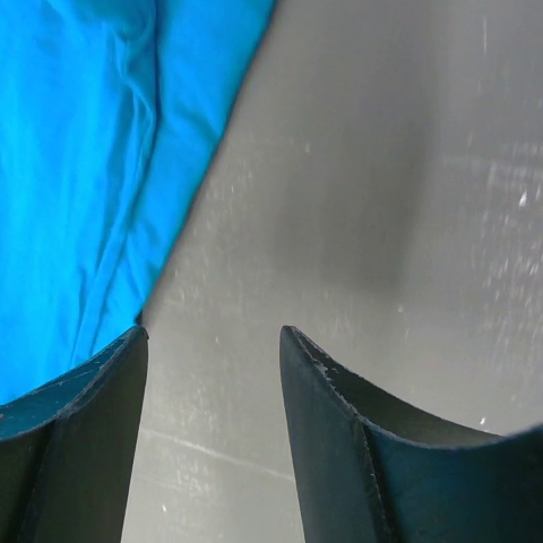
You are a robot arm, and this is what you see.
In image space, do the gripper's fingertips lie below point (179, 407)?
no
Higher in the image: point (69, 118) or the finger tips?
point (69, 118)
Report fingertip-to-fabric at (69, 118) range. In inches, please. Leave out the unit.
4.0
